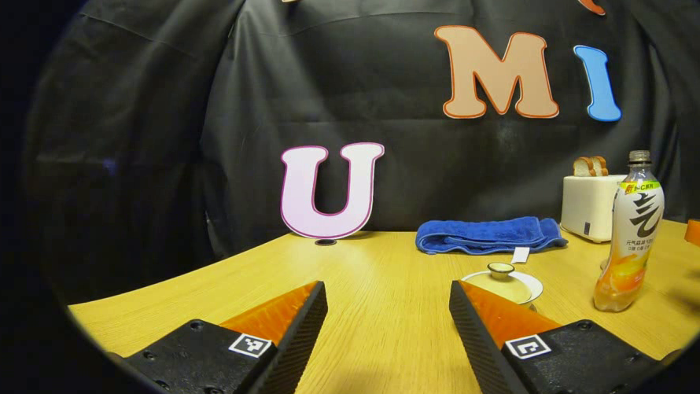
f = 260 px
depth of the spot at <243, 110> (meters):
0.814
depth of the spot at <271, 173> (meters):
0.819
depth of the spot at <517, 7> (meters):
0.463
depth of the spot at <221, 34> (meters):
0.788
depth of the spot at <256, 84> (meters):
0.804
